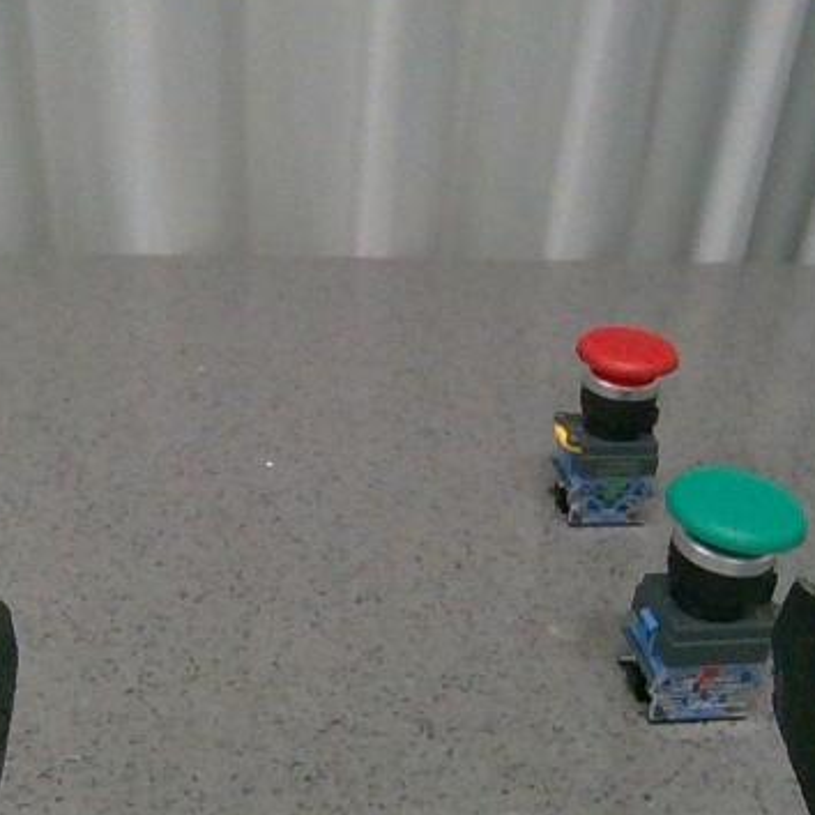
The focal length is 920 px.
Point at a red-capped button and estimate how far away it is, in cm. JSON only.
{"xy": [625, 358], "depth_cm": 35.2}
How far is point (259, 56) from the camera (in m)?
0.633
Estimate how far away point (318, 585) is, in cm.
34.8
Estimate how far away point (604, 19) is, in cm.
59.8
